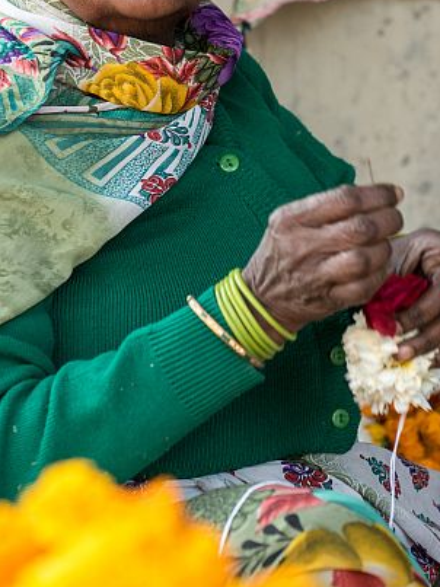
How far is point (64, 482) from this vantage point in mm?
1172

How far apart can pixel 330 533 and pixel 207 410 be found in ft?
0.85

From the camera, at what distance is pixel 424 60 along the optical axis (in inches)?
154

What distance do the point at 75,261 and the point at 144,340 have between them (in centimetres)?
27

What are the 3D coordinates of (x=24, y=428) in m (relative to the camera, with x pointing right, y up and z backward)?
(-0.25, -0.17, -2.00)

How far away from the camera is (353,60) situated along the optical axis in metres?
3.84

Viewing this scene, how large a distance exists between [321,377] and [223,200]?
0.31 m

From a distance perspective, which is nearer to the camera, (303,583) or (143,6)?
(303,583)

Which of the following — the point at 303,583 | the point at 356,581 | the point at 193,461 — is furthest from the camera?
the point at 193,461

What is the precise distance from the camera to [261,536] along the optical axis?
6.11 ft

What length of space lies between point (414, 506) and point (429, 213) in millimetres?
1491

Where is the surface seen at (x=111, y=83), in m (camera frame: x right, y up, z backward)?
(-0.17, 0.32, -2.40)

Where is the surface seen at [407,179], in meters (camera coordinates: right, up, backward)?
(0.47, 0.29, -3.93)

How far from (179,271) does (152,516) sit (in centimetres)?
126

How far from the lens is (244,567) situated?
184 cm

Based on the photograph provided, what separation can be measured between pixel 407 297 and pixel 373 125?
1762 millimetres

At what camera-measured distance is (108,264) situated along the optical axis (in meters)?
2.29

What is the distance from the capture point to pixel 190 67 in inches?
98.4

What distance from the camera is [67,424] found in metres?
1.98

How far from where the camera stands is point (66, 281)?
2251mm

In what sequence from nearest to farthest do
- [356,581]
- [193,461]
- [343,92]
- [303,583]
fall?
[303,583]
[356,581]
[193,461]
[343,92]

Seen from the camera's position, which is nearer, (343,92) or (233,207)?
(233,207)
